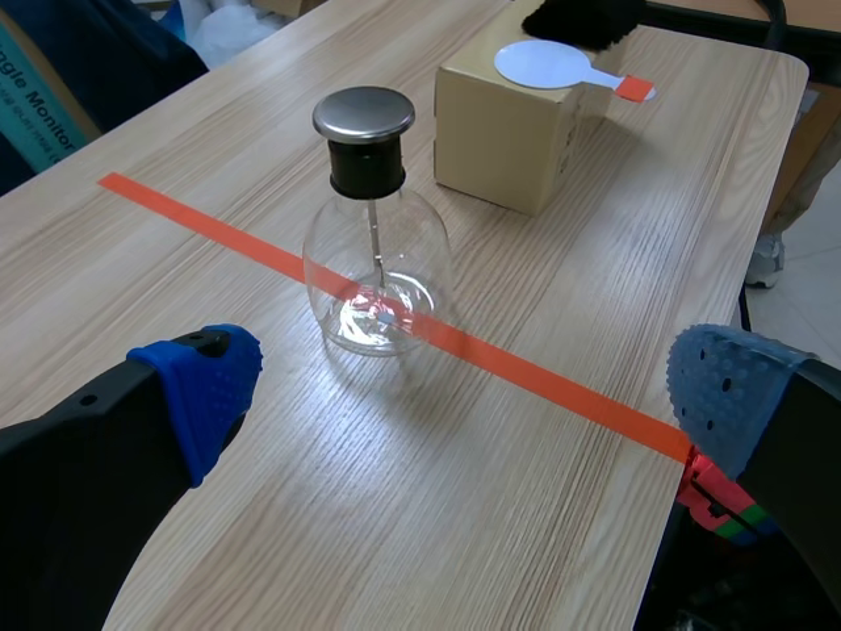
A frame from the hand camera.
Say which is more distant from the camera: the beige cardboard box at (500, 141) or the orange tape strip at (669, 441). the beige cardboard box
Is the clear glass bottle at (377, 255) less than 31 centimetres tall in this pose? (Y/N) Y
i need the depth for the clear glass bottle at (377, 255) roughly 29.1 centimetres
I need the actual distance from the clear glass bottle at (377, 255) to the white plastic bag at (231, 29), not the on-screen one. roughly 215.9 centimetres
